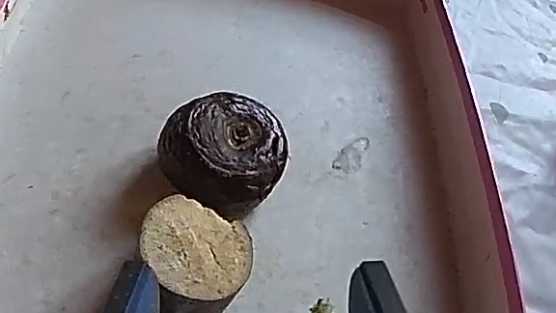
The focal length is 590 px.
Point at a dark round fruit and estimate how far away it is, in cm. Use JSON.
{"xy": [225, 143], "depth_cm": 18.7}
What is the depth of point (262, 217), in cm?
20.1
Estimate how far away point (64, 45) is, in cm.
22.6
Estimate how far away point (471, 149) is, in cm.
21.9
